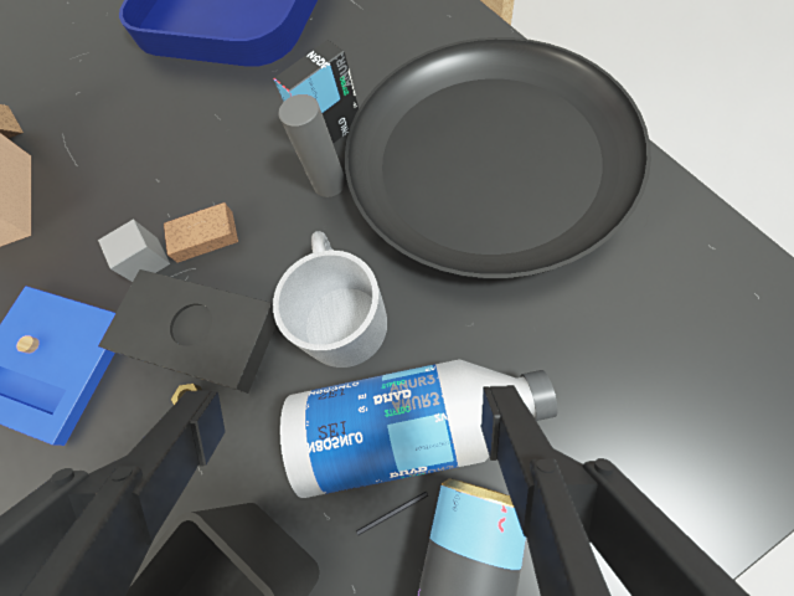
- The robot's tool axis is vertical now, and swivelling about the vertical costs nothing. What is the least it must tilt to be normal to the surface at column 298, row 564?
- 90°
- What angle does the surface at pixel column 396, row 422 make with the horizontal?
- 5°
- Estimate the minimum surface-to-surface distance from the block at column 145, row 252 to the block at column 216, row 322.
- 0.005m
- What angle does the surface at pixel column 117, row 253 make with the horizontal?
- 1°
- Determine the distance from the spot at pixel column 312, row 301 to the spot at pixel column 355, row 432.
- 0.128m
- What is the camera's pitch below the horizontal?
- 67°
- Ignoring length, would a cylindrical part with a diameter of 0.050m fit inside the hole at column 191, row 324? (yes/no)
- No
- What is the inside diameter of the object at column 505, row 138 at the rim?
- 0.242m
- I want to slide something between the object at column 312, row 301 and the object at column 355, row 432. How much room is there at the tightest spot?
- 0.019m
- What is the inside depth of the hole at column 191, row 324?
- 0.004m
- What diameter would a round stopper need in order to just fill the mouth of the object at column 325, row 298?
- 0.065m
